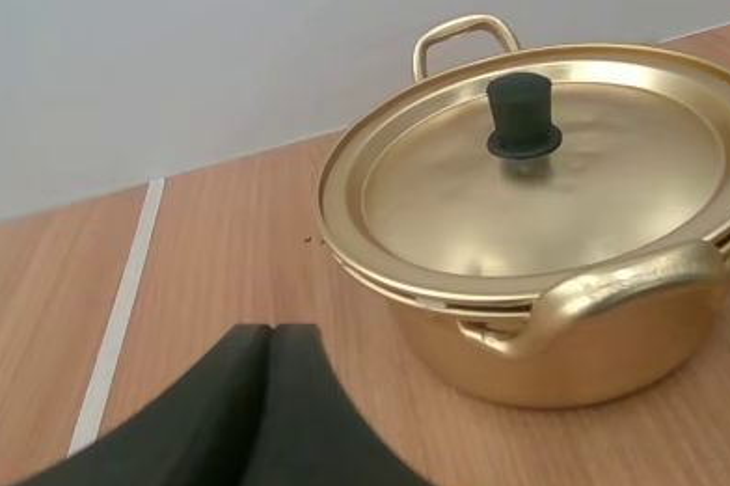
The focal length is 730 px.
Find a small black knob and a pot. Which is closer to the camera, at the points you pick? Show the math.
Small black knob: pixel (522, 116), depth ~ 25.9 cm
Pot: pixel (570, 326), depth ~ 19.1 cm
Depths: 19.1 < 25.9
Closer: pot
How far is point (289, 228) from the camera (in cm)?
41.0
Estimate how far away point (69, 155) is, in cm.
48.9
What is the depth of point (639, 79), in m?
0.301
